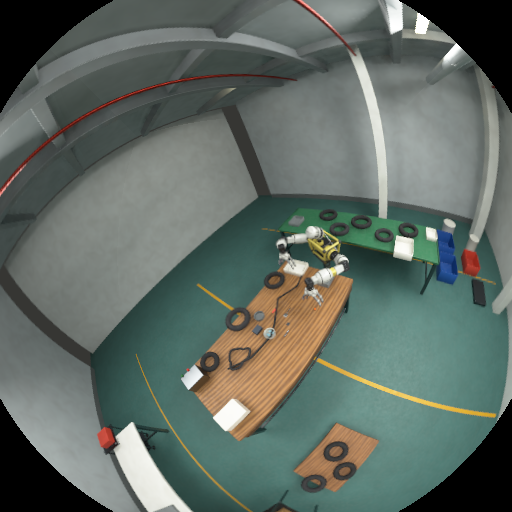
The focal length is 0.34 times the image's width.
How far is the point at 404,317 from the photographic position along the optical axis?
207.3cm

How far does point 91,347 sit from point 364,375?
798.8 cm

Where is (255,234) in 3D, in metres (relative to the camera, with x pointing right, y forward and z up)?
(-0.016, 5.633, 0.690)

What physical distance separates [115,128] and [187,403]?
5569 millimetres

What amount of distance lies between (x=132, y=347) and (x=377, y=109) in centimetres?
814.2

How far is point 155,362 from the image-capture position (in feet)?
10.111

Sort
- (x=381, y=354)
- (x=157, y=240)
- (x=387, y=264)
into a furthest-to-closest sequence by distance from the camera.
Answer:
(x=157, y=240) → (x=387, y=264) → (x=381, y=354)

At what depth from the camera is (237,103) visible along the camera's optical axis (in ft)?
16.179

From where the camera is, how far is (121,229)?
4357 millimetres

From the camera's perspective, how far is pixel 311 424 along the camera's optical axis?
1.521 meters

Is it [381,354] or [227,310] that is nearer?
[381,354]

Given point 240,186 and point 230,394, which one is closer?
point 230,394

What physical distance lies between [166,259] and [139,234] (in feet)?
4.425

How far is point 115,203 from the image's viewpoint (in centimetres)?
402.1

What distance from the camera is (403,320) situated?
2.049 meters

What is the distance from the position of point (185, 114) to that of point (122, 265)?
5.277m

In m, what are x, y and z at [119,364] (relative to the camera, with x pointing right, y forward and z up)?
(-3.831, 3.227, -3.045)

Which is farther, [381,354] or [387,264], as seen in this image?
[387,264]

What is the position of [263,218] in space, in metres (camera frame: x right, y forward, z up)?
(0.272, 6.293, 1.358)

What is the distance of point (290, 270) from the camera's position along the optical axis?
8.933ft

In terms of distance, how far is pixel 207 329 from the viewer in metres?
3.436

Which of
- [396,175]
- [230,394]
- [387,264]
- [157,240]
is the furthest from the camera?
[157,240]

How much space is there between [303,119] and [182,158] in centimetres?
426.6
